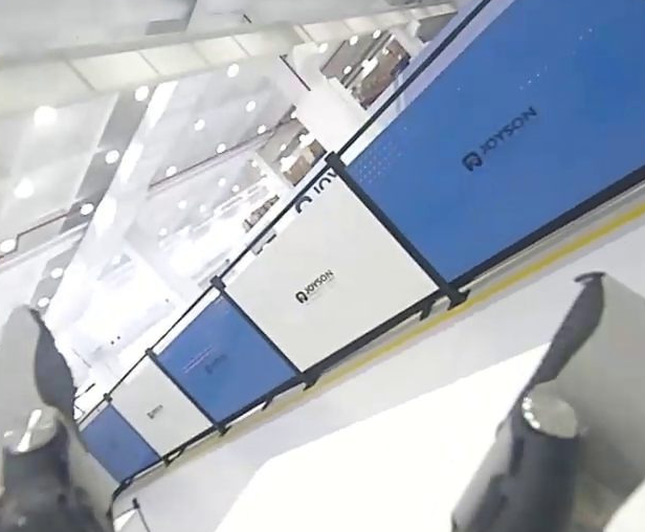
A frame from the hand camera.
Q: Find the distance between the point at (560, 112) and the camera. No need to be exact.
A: 213 centimetres
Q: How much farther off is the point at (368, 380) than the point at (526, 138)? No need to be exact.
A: 47 centimetres
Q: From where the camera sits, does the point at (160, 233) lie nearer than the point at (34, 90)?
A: No
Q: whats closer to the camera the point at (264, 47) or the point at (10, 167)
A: The point at (10, 167)
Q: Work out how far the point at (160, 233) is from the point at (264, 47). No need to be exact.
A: 396 centimetres
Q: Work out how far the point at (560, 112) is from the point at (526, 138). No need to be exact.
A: 17 centimetres
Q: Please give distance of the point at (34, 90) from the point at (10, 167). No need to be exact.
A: 131 centimetres
